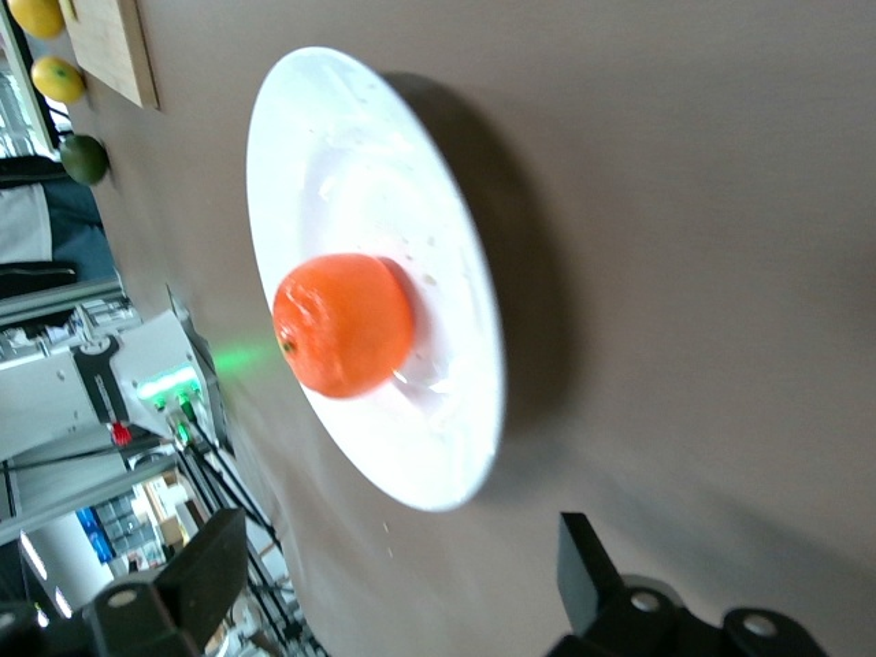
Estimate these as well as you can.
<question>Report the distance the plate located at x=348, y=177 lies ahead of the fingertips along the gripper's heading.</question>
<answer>around 4.9 in</answer>
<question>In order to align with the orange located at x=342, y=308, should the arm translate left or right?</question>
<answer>left</answer>
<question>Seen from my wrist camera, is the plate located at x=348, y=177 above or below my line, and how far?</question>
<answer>up 4.9 in</answer>
